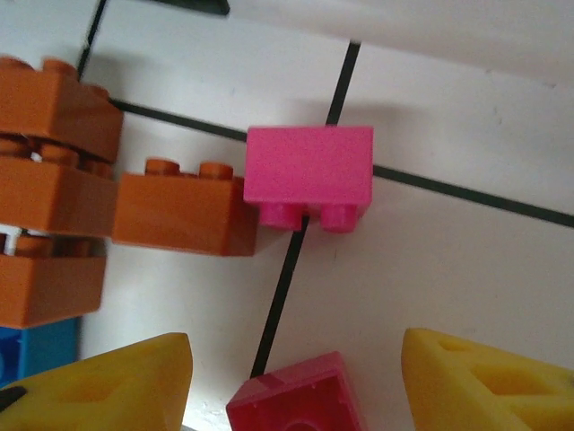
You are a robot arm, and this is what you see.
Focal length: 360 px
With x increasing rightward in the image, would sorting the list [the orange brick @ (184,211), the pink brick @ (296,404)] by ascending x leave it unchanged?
yes

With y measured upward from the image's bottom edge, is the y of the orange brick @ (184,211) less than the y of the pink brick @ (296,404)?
no

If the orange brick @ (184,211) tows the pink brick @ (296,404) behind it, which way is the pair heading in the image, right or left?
left

